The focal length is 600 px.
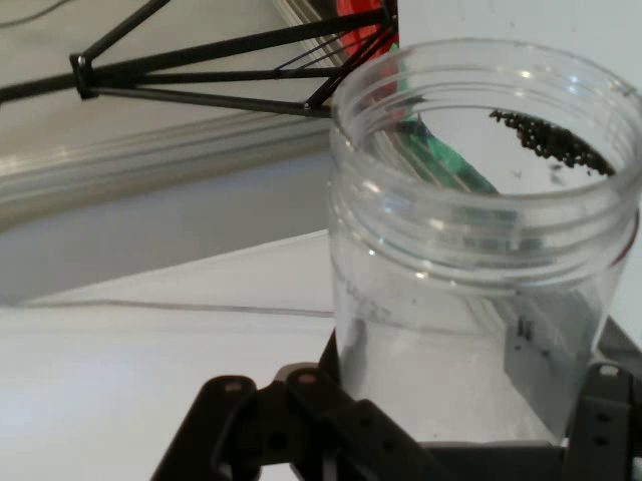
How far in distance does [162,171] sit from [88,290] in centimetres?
28.3

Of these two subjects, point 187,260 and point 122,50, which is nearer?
point 187,260

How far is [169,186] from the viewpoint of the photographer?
1.06 meters

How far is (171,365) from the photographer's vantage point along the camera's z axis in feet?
2.42

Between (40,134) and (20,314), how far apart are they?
0.60 metres

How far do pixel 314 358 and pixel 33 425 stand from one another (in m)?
0.33

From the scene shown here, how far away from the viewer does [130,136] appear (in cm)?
105.6

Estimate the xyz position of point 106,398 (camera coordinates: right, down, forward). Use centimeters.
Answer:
(-24.8, 18.4, 71.0)

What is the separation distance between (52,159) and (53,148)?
0.03 m

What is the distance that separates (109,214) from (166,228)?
0.405 feet

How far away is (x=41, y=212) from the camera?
3.425 ft

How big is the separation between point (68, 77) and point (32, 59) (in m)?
1.12

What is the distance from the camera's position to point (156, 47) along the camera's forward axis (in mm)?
1708

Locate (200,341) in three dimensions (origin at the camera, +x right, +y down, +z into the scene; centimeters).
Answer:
(-15.1, 12.7, 76.0)

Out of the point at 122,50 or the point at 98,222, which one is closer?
the point at 98,222

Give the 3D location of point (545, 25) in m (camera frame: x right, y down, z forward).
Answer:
(0.160, -0.154, 0.438)

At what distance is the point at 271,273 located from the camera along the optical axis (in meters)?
0.84

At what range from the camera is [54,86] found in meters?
0.83

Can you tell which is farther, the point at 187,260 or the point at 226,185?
the point at 226,185

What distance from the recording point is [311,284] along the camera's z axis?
81.7cm

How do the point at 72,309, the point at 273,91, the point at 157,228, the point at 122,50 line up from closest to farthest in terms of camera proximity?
the point at 72,309 < the point at 157,228 < the point at 273,91 < the point at 122,50

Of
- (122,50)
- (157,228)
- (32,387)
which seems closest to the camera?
(32,387)

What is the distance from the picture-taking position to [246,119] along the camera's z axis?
1069mm
